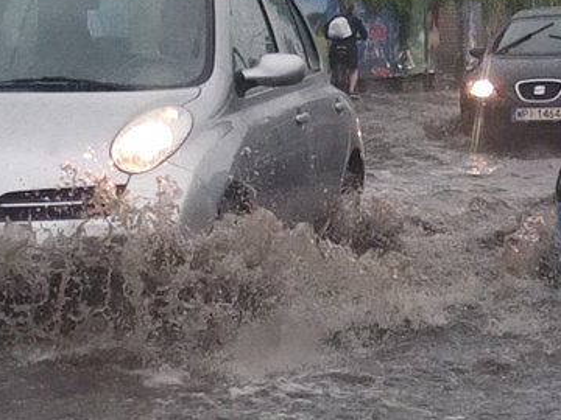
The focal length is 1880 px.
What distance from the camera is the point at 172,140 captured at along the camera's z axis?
6752 mm

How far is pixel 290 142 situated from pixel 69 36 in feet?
3.41

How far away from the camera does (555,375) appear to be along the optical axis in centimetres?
639

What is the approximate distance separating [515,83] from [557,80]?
1.42 feet

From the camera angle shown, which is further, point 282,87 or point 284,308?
point 282,87

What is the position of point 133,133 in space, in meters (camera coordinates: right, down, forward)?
(-0.53, -0.28, 6.73)

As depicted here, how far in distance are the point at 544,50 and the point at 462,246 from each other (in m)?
8.89

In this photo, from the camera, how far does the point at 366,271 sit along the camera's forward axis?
24.7 feet

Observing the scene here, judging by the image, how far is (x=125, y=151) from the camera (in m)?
6.64

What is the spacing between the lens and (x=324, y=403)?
5804 millimetres

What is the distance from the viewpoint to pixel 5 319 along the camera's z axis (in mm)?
6514

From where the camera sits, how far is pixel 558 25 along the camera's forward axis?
62.9 ft

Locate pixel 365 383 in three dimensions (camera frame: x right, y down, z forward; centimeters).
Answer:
(28, 57, 616)

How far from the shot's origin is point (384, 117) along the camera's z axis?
1060 inches

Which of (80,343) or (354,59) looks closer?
(80,343)

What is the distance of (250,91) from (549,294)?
1610mm

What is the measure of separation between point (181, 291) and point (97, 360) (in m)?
0.39

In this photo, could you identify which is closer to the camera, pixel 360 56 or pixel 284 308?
pixel 284 308

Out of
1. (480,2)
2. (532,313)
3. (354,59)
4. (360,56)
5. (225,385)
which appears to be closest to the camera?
(225,385)

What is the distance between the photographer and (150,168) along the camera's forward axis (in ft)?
21.6

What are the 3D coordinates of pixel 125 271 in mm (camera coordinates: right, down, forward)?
(-528, 209, 6388)

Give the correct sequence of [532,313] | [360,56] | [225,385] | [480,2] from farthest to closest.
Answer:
1. [480,2]
2. [360,56]
3. [532,313]
4. [225,385]

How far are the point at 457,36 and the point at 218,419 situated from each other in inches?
1502
